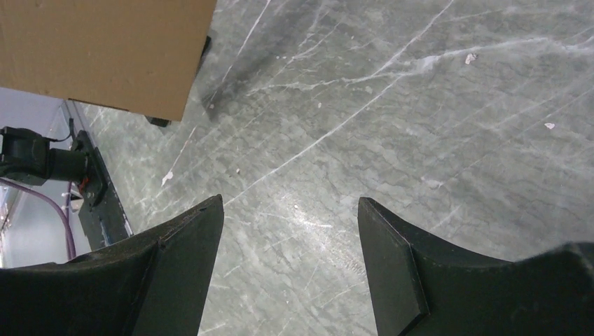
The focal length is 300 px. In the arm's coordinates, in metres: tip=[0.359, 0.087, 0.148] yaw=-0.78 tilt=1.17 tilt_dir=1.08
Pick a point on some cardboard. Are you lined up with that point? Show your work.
Cardboard: at (106, 52)
Going straight down, the gripper lands at: (388, 216)
Gap right in the image ≈ -0.221 m
Gap up in the image ≈ 0.160 m
Image right, in the arm's axes = (cos(yaw), sin(yaw)) = (cos(-0.78), sin(-0.78)) = (0.711, -0.703)
Image up, in the arm's axes = (-sin(yaw), cos(yaw)) = (0.703, 0.711)
Move = gap right · image right + gap up · image up = -0.221 · (0.711, -0.703) + 0.160 · (0.703, 0.711) = (-0.045, 0.269) m
Target = tip + move = (0.359, 0.087) + (-0.045, 0.269) = (0.314, 0.356) m
Length of the move = √((-0.045)² + 0.269²) = 0.273 m
Lined up (within 0.02 m)? 0.273 ≥ 0.02, so no
